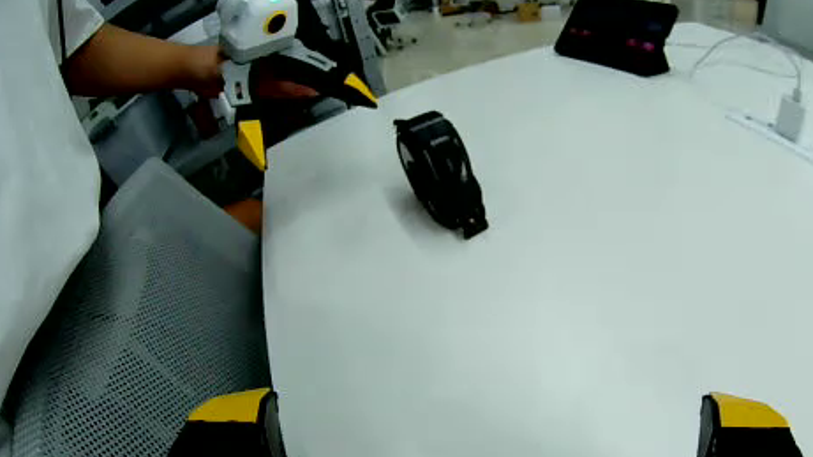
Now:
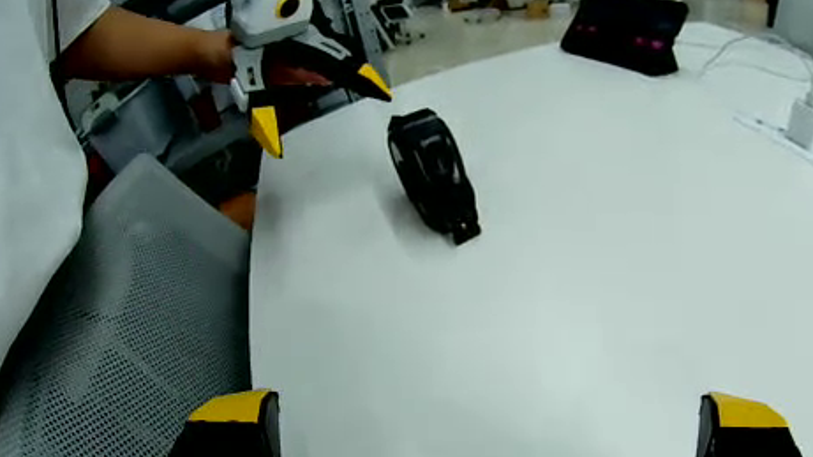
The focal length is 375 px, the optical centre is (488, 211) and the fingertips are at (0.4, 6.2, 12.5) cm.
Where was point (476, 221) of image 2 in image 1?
[484, 217]
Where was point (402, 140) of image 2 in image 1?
[412, 141]
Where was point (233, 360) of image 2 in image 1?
[249, 359]
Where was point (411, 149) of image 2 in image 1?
[421, 149]
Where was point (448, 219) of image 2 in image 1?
[457, 215]
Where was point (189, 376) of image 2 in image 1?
[205, 375]
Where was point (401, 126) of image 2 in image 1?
[408, 128]
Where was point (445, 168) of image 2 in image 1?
[453, 167]
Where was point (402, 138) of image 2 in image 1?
[412, 139]
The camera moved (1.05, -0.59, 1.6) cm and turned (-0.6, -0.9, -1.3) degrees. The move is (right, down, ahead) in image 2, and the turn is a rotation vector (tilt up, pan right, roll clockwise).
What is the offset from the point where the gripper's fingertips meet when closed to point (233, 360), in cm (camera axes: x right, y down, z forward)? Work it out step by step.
In image 1: (249, 359)
Lens distortion: too large to triangulate
Depth ≈ 24.6 cm
Right of the camera ≈ -21.7 cm
Down from the camera ≈ 12.7 cm
Offset = (right, down, depth) − fingertips = (-21.7, 12.7, 24.6) − (0.4, 6.2, 12.5) = (-22.1, 6.5, 12.1) cm
Is that point where the fingertips would close? no
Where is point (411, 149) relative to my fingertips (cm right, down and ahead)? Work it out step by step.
In image 1: (421, 149)
Lens distortion: small
Corrected for the turn = (421, 149) rotated by (0.6, 0.9, 1.3) degrees = (428, 144)
Disparity in x = 428 − 411 = 17 px
Pixels from centre = 428 − 488 = -60 px
Depth = (focal length × move right − pixels from centre × move ahead) ÷ disparity = (375 × 1.05 − (-60) × 1.6) ÷ 17 = (393.75 − (-96)) ÷ 17 = 489.75 ÷ 17 = 28.8 cm
Right of the camera ≈ -6.1 cm
Down from the camera ≈ -5.0 cm
Offset = (right, down, depth) − fingertips = (-6.1, -5.0, 28.8) − (0.4, 6.2, 12.5) = (-6.5, -11.2, 16.3) cm
Is that point where the fingertips would close? no
